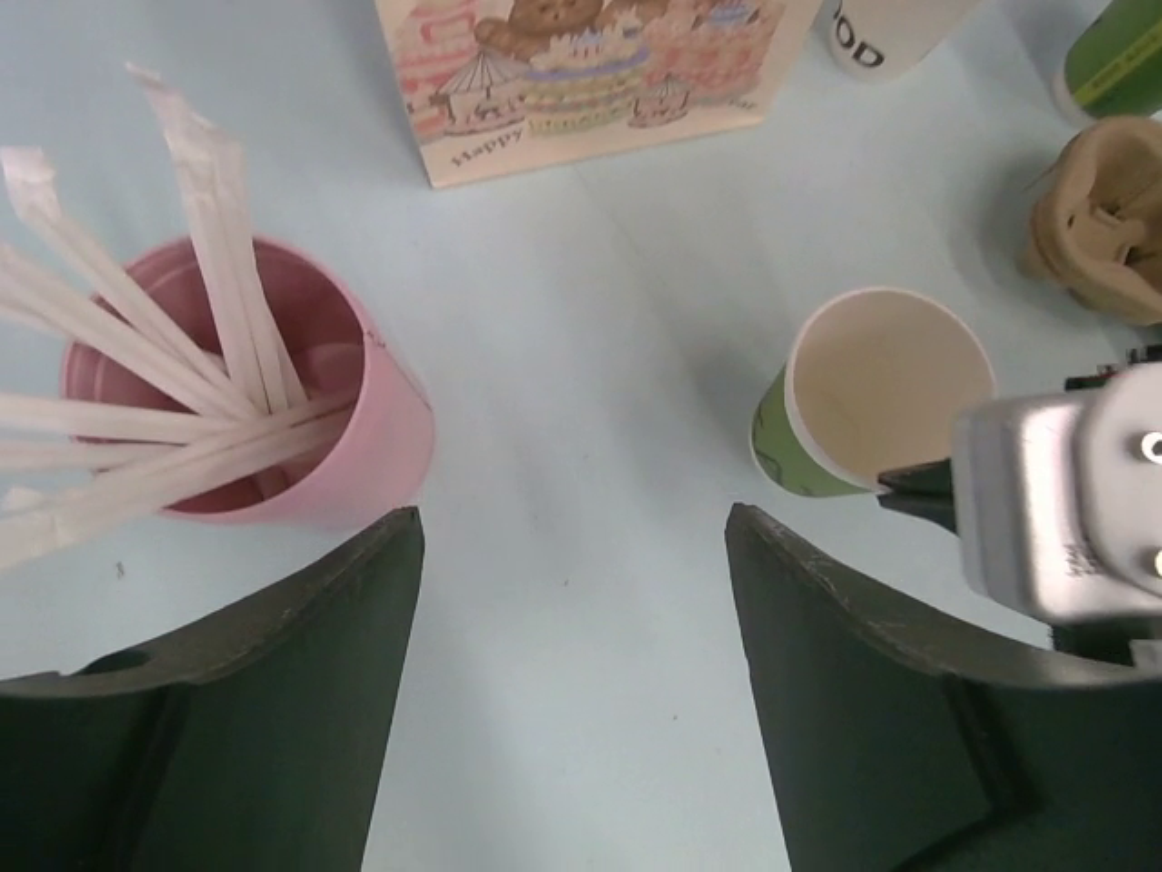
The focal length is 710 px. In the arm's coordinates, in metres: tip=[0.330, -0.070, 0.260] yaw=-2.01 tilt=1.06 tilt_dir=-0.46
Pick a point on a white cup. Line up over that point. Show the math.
White cup: pixel (881, 37)
Where the gripper would land: (566, 554)
Gap right in the picture: about 0.184 m
Gap up in the picture: about 0.295 m
Picture right, in the arm's axes = (cos(yaw), sin(yaw)) = (cos(-2.01), sin(-2.01)) = (-0.425, -0.905)
Picture up, in the arm's axes = (-sin(yaw), cos(yaw)) = (0.905, -0.425)
Move = gap right * picture right + gap up * picture up = 0.184 * (-0.425, -0.905) + 0.295 * (0.905, -0.425) = (0.189, -0.292) m
New position = tip + move = (0.330, -0.070) + (0.189, -0.292) = (0.519, -0.362) m
Length of the move = sqrt(0.189^2 + (-0.292)^2) = 0.348 m
Already lined up (within 0.02 m)? 0.348 >= 0.02, so no
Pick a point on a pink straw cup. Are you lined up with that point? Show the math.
Pink straw cup: pixel (345, 489)
Where the gripper would land: (566, 554)
Gap right in the picture: about -0.092 m
Gap up in the picture: about 0.023 m
Picture right, in the arm's axes = (cos(yaw), sin(yaw)) = (cos(-2.01), sin(-2.01)) = (-0.425, -0.905)
Picture up, in the arm's axes = (-sin(yaw), cos(yaw)) = (0.905, -0.425)
Move = gap right * picture right + gap up * picture up = -0.092 * (-0.425, -0.905) + 0.023 * (0.905, -0.425) = (0.060, 0.073) m
New position = tip + move = (0.330, -0.070) + (0.060, 0.073) = (0.390, 0.003) m
Length of the move = sqrt(0.060^2 + 0.073^2) = 0.094 m
Lined up (within 0.02 m)? 0.094 >= 0.02, so no
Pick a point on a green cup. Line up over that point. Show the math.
Green cup: pixel (877, 380)
Where the gripper would land: (566, 554)
Gap right in the picture: about 0.154 m
Gap up in the picture: about 0.081 m
Picture right, in the arm's axes = (cos(yaw), sin(yaw)) = (cos(-2.01), sin(-2.01)) = (-0.425, -0.905)
Picture up, in the arm's axes = (-sin(yaw), cos(yaw)) = (0.905, -0.425)
Move = gap right * picture right + gap up * picture up = 0.154 * (-0.425, -0.905) + 0.081 * (0.905, -0.425) = (0.008, -0.174) m
New position = tip + move = (0.330, -0.070) + (0.008, -0.174) = (0.338, -0.244) m
Length of the move = sqrt(0.008^2 + (-0.174)^2) = 0.174 m
Already lined up (within 0.02 m)? 0.174 >= 0.02, so no
